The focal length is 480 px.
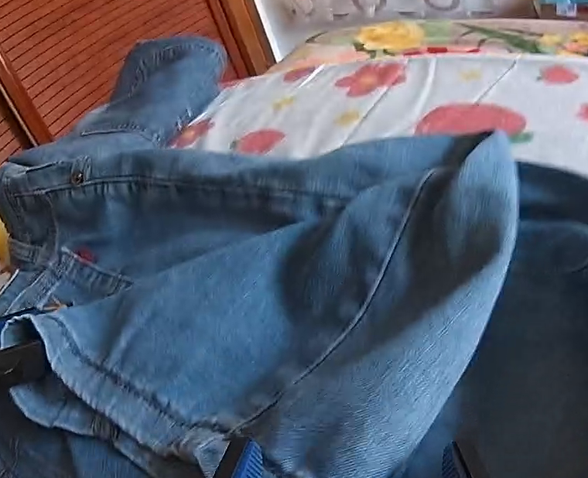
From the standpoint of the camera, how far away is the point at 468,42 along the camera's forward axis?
53.18 inches

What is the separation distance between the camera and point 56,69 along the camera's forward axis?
37.75 inches

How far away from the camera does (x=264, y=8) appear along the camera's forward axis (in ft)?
7.92

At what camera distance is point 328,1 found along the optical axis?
2244 millimetres

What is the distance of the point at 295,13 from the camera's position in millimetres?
2361

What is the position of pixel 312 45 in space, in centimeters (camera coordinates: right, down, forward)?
(4.8, -67.0, 163.1)

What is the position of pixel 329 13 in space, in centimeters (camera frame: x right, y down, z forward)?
(14.3, -112.0, 228.9)

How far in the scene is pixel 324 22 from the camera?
7.644 feet

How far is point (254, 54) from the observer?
1.57 meters

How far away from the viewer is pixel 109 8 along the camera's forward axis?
107.2 centimetres

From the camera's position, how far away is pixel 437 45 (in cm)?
137.5

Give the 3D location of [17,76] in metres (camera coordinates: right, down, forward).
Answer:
(-0.552, -0.352, 0.863)
